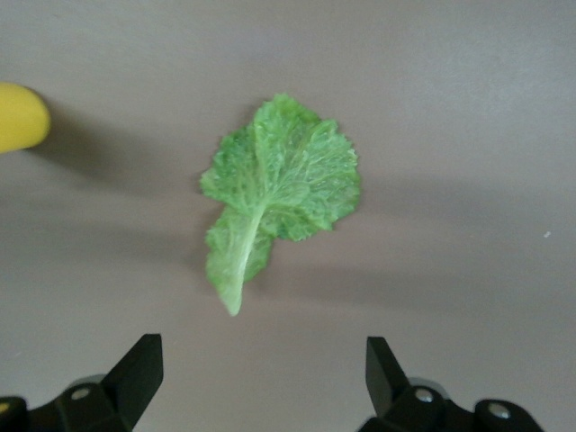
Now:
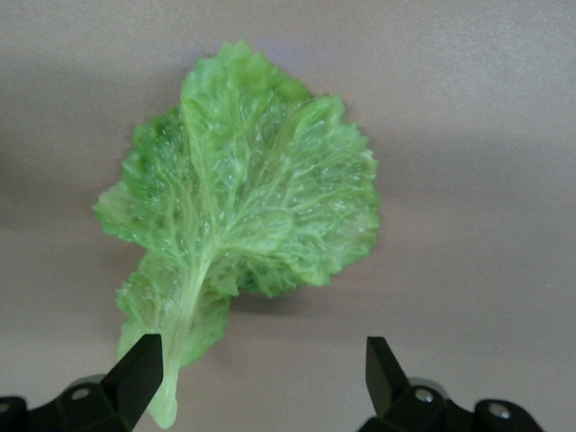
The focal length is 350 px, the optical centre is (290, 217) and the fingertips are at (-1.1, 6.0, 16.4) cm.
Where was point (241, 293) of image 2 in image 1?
[278, 238]
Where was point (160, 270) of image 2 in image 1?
[233, 218]
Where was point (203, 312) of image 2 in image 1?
[256, 247]
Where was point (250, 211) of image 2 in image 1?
[286, 183]
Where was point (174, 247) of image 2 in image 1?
[243, 203]
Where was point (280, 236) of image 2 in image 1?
[303, 195]
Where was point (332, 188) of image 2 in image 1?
[332, 171]
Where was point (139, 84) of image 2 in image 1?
[226, 114]
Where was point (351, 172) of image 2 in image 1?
[342, 162]
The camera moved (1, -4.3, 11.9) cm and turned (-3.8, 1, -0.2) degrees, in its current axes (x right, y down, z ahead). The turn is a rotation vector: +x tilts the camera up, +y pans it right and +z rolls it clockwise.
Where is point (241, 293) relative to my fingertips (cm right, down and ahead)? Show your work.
Match in image 1: (278, 238)
Lens distortion: small
Without the rotation = (278, 238) rotated by (3.8, -1, 0.2) degrees = (272, 215)
Shift in y = 215 - 293 = -78 px
Pixels from centre = 215 - 217 = -2 px
Depth = (focal length * move down - pixels from centre * move ahead) / shift = (350 * (-4.3) - (-2) * 11.9) / (-78) = (-1505 - (-23.8)) / (-78) = -1481.2 / (-78) = 19.0 cm
Right of the camera = (x - centre x) * depth / focal length = (241 - 290) * 19.0 / 350 = -2.7 cm
Down from the camera = (y - centre y) * depth / focal length = (293 - 217) * 19.0 / 350 = 4.1 cm
Offset = (right, down, depth) - fingertips = (-2.7, 4.1, 19.0) - (-1.1, 6.0, 16.4) = (-1.6, -1.9, 2.6) cm
Would the fingertips close on that exact spot? no
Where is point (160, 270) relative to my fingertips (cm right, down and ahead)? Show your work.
Match in image 1: (233, 218)
Lens distortion: small
Without the rotation = (233, 218) rotated by (3.8, -1, 0.2) degrees = (227, 195)
Shift in y = 195 - 270 = -75 px
Pixels from centre = 195 - 217 = -22 px
Depth = (focal length * move down - pixels from centre * move ahead) / shift = (350 * (-4.3) - (-22) * 11.9) / (-75) = (-1505 - (-261.8)) / (-75) = -1243.2 / (-75) = 16.6 cm
Right of the camera = (x - centre x) * depth / focal length = (160 - 290) * 16.6 / 350 = -6.2 cm
Down from the camera = (y - centre y) * depth / focal length = (270 - 217) * 16.6 / 350 = 2.5 cm
Offset = (right, down, depth) - fingertips = (-6.2, 2.5, 16.6) - (-1.1, 6.0, 16.4) = (-5.1, -3.5, 0.2) cm
Would the fingertips close on that exact spot? no
